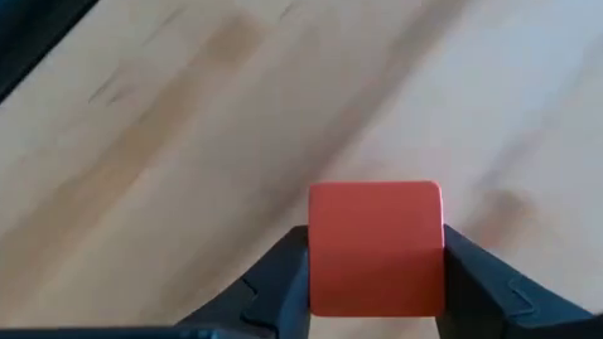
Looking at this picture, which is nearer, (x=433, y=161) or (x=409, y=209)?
(x=409, y=209)

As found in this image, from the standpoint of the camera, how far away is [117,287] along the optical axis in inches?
5.04

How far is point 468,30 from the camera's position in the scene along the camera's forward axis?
0.13m

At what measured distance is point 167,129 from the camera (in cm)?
13.2

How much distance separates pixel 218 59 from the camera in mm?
134

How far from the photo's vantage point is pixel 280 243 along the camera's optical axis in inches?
3.70

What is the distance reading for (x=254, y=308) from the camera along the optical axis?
0.211 feet

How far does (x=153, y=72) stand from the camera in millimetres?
135

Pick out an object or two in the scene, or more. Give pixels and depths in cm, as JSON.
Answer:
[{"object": "red block", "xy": [376, 248], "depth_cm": 9.0}]

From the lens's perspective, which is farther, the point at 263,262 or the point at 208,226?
the point at 208,226

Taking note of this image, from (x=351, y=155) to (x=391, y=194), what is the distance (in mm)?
38

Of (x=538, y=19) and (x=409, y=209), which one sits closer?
(x=409, y=209)

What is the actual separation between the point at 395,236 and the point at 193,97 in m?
0.08

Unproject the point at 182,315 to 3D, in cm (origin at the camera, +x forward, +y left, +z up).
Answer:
(12.6, 3.6, -4.5)

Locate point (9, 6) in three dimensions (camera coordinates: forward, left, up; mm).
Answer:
(138, 94, 53)

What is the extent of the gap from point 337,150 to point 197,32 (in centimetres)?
6.0

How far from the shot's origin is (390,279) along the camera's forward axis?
89 mm

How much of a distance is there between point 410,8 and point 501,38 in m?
0.03
